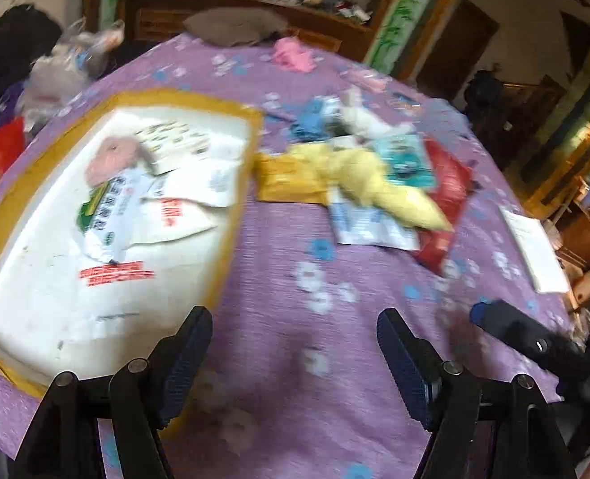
What is the depth value of the gold packet at (288, 180)?

24.0cm.

How far is it from the teal packet at (405, 158) over to the gold packet at (288, 180)?

About 12.9cm apart.

How far away does the teal packet at (405, 158) sit from the point where this was shot?

Roughly 26.7cm.

What's the range from the camera to the yellow cloth at (368, 180)?

It's 23.8cm away.

How far is the spot at (88, 217) from where the picture was taken?

Somewhere near 15.7cm.

